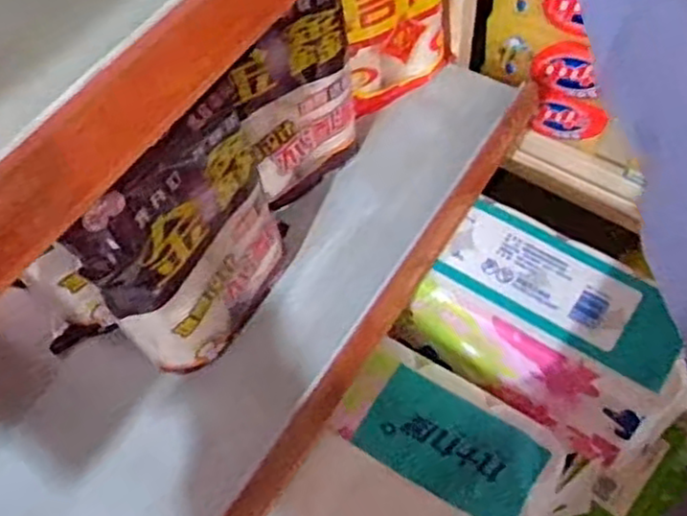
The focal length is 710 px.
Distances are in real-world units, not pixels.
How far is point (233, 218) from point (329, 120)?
154 millimetres

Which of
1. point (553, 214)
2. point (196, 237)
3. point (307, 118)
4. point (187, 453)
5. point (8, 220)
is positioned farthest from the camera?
point (553, 214)

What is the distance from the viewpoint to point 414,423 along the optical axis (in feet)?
2.176

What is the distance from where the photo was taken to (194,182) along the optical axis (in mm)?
455

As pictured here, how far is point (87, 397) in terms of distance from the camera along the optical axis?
558 mm

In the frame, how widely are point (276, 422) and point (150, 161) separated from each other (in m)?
0.233

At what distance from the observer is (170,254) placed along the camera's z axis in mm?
455

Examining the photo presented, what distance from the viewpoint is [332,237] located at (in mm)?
656

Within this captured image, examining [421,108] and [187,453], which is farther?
[421,108]

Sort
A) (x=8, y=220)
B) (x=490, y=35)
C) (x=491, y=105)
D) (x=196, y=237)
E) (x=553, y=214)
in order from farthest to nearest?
(x=553, y=214)
(x=490, y=35)
(x=491, y=105)
(x=196, y=237)
(x=8, y=220)

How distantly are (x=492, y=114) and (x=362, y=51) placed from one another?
143mm

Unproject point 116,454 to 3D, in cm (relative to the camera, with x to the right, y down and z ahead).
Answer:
(-16.7, 14.5, 53.9)

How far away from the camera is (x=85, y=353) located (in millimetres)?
580

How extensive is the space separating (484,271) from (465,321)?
5.0cm

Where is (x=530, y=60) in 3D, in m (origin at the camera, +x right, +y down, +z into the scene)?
(0.208, -0.219, 0.781)

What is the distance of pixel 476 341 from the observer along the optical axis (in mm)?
658

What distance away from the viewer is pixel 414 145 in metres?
0.718

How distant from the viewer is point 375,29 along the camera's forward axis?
0.646m

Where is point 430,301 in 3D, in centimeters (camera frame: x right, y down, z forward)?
(8.1, 4.0, 65.6)

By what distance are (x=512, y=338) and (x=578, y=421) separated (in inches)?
4.65

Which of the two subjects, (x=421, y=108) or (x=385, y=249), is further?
(x=421, y=108)

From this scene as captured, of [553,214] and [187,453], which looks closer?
[187,453]

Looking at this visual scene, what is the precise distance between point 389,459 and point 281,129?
0.313 meters
